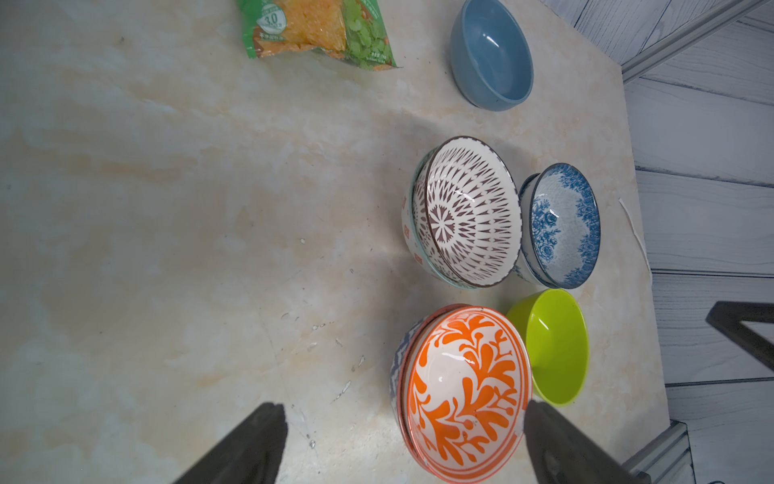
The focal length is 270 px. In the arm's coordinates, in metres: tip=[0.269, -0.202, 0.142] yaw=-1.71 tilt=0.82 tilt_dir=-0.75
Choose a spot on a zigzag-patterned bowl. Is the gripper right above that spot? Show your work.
Zigzag-patterned bowl: at (398, 368)
Where the gripper would land: (303, 350)
Error right in the picture ≈ 0.054 m
Error up in the picture ≈ -0.009 m
Picture right, in the arm's axes = (cos(yaw), sin(yaw)) = (cos(-1.71), sin(-1.71)) = (-0.139, -0.990)
Picture up, in the arm's axes = (-sin(yaw), cos(yaw)) = (0.990, -0.139)
Move = error right × picture right + error up × picture up = 0.054 × (-0.139, -0.990) + (-0.009) × (0.990, -0.139) = (-0.016, -0.052) m
Goal = tip + move = (0.269, -0.202) + (-0.016, -0.052) = (0.253, -0.254) m
Length of the move = √((-0.016)² + (-0.052)²) = 0.054 m
Lined up (within 0.02 m)? 0.054 ≥ 0.02, so no
